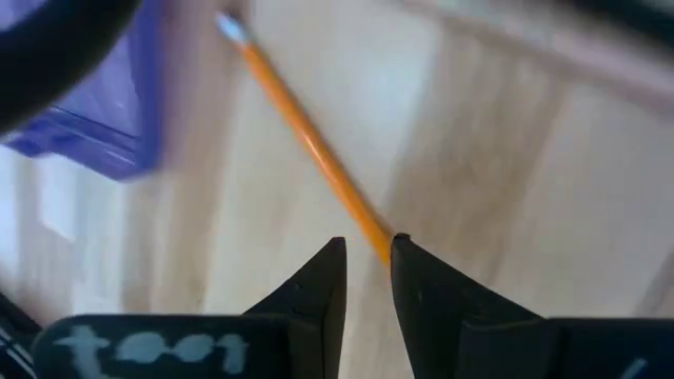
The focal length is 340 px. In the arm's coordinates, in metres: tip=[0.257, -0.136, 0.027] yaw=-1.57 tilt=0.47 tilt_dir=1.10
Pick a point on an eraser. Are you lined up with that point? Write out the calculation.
Eraser: pixel (375, 234)
Going straight down, the gripper lands at: (400, 226)
Offset right in the image ≈ -0.011 m
Offset up in the image ≈ -0.004 m
Image right, in the arm's axes = (cos(yaw), sin(yaw)) = (cos(-1.57), sin(-1.57)) = (0.001, -1.000)
Image up, in the arm's axes = (-sin(yaw), cos(yaw)) = (1.000, 0.001)
Move = offset right × image right + offset up × image up = -0.011 × (0.001, -1.000) + (-0.004) × (1.000, 0.001) = (-0.004, 0.011) m
New position = tip + move = (0.257, -0.136) + (-0.004, 0.011) = (0.253, -0.125) m
Length of the move = √((-0.004)² + 0.011²) = 0.012 m
Lined up (within 0.02 m)? 0.012 < 0.02, so yes
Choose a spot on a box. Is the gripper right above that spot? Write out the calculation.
Box: pixel (95, 116)
Going straight down, the gripper lands at: (400, 226)
Offset right in the image ≈ -0.200 m
Offset up in the image ≈ 0.054 m
Image right, in the arm's axes = (cos(yaw), sin(yaw)) = (cos(-1.57), sin(-1.57)) = (0.001, -1.000)
Image up, in the arm's axes = (-sin(yaw), cos(yaw)) = (1.000, 0.001)
Move = offset right × image right + offset up × image up = -0.200 × (0.001, -1.000) + 0.054 × (1.000, 0.001) = (0.054, 0.200) m
New position = tip + move = (0.257, -0.136) + (0.054, 0.200) = (0.311, 0.064) m
Length of the move = √(0.054² + 0.200²) = 0.207 m
Lined up (within 0.02 m)? 0.207 ≥ 0.02, so no
